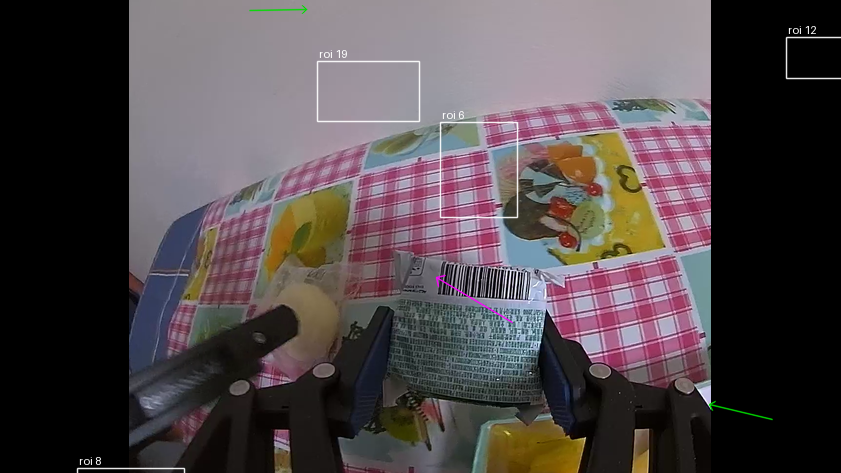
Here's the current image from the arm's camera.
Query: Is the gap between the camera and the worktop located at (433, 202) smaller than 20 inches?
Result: yes
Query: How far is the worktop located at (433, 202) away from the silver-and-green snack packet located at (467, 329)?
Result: roughly 6.2 inches
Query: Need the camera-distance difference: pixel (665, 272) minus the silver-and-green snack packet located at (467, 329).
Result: roughly 2.0 inches
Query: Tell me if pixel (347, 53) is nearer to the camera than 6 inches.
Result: no
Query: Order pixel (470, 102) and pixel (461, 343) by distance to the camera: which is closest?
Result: pixel (461, 343)
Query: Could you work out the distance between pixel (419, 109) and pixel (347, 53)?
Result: roughly 3.6 inches
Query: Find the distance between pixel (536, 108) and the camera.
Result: roughly 10.1 inches
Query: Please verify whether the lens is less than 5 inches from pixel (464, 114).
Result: no
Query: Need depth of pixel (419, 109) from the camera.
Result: roughly 11.0 inches
